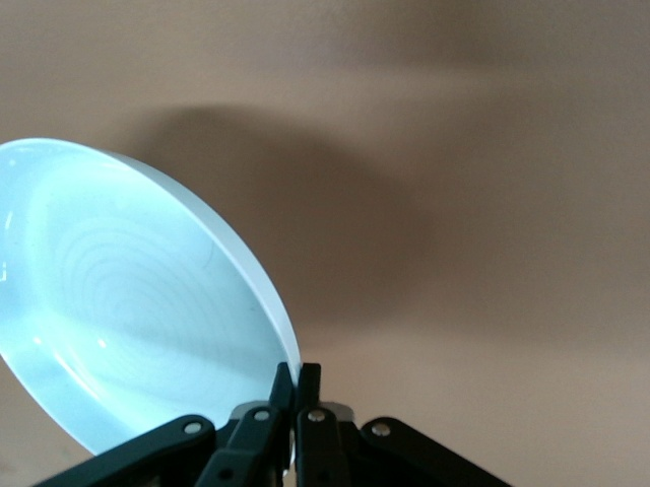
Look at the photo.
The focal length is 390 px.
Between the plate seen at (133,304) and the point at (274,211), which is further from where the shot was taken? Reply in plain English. The point at (274,211) is the more distant one.
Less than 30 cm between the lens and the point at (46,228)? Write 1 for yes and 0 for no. 1
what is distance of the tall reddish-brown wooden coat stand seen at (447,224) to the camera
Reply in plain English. This photo doesn't show any tall reddish-brown wooden coat stand.
